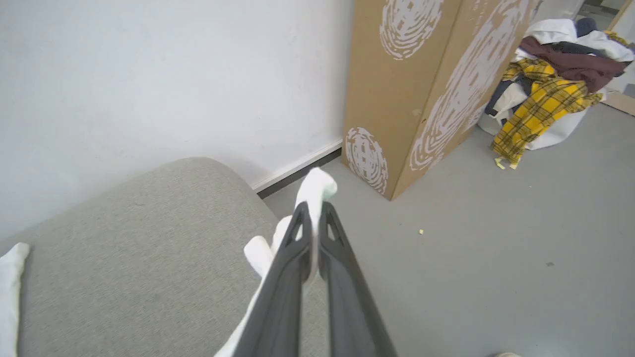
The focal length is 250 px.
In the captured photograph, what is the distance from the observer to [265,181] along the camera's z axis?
2.589ft

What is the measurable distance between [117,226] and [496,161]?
1.094m

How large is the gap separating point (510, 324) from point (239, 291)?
642 millimetres

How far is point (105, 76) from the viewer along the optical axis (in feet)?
1.286

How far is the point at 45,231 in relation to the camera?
35.9 cm

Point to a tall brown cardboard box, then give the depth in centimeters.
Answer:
[392,99], 59.2 centimeters

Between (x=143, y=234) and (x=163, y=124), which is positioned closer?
(x=143, y=234)

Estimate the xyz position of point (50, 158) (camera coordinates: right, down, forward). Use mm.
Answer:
(-461, -33, 407)

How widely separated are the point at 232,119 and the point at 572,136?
1.275 meters

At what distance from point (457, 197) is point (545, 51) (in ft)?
1.723

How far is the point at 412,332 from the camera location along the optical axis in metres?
0.553

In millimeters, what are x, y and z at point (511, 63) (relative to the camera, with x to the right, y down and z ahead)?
(665, -386, 800)

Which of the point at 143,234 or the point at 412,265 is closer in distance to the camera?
the point at 143,234

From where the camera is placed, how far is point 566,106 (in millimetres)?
705

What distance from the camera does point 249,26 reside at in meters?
0.485

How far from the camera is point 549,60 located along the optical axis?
0.724 metres

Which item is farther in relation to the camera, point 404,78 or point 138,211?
point 404,78

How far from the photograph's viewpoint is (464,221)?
28.68 inches
